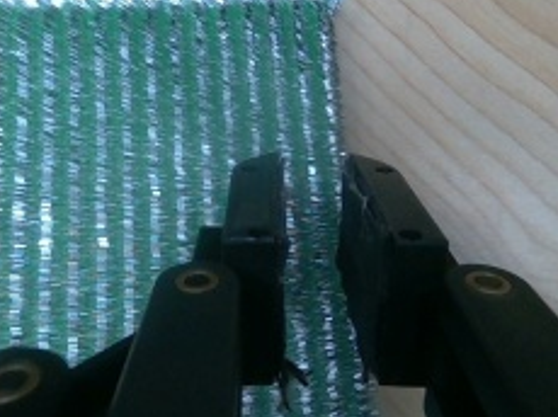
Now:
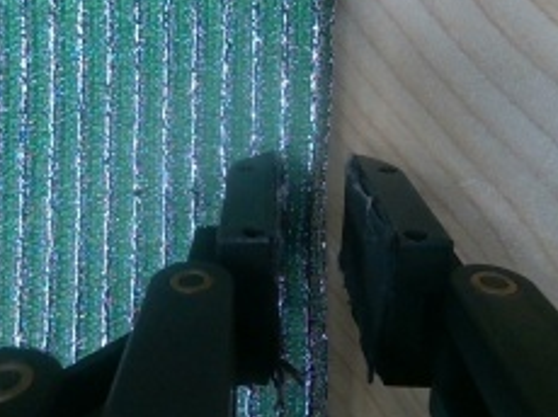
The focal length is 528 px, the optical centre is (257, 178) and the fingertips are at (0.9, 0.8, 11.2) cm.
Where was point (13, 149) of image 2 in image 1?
[64, 161]
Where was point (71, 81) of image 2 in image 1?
[117, 99]
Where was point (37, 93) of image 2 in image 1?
[86, 111]
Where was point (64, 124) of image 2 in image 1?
[110, 136]
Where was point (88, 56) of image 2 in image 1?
[133, 78]
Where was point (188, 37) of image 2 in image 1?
[219, 58]
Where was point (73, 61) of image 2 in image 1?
[119, 83]
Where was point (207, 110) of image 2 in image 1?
[240, 115]
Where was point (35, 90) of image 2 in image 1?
[83, 109]
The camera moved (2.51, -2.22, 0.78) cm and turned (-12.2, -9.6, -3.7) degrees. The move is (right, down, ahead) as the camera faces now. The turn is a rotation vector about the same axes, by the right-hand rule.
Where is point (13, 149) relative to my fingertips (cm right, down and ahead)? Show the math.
In image 1: (64, 161)
Lens distortion: small
Without the rotation = (64, 161) rotated by (12.2, 9.6, 3.7) degrees = (160, 40)
Disparity in x = 160 - 13 = 147 px
Pixels from centre = 160 - 257 = -97 px
Depth = (focal length * move right - pixels from centre * move ahead) / disparity = (528 * 2.51 - (-97) * 0.78) / 147 = (1325.28 - (-75.66)) / 147 = 1400.94 / 147 = 9.5 cm
Right of the camera = (x - centre x) * depth / focal length = (13 - 257) * 9.5 / 528 = -4.4 cm
Down from the camera = (y - centre y) * depth / focal length = (149 - 178) * 9.5 / 528 = -0.5 cm
From the fingertips = (right, down, depth) - fingertips = (-4.4, -0.5, 9.5) - (0.9, 0.8, 11.2) = (-5.3, -1.3, -1.7) cm
If I closed now, would that point be between the fingertips? no
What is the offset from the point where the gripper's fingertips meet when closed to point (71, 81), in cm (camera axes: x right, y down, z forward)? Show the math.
In image 1: (117, 99)
Lens distortion: small
Without the rotation = (117, 99) rotated by (12.2, 9.6, 3.7) degrees = (213, -24)
Disparity in x = 213 - 71 = 142 px
Pixels from centre = 213 - 257 = -44 px
Depth = (focal length * move right - pixels from centre * move ahead) / disparity = (528 * 2.51 - (-44) * 0.78) / 142 = (1325.28 - (-34.32)) / 142 = 1359.6 / 142 = 9.6 cm
Right of the camera = (x - centre x) * depth / focal length = (71 - 257) * 9.6 / 528 = -3.4 cm
Down from the camera = (y - centre y) * depth / focal length = (81 - 178) * 9.6 / 528 = -1.8 cm
From the fingertips = (right, down, depth) - fingertips = (-3.4, -1.8, 9.6) - (0.9, 0.8, 11.2) = (-4.3, -2.6, -1.6) cm
If I closed now, would that point be between the fingertips? no
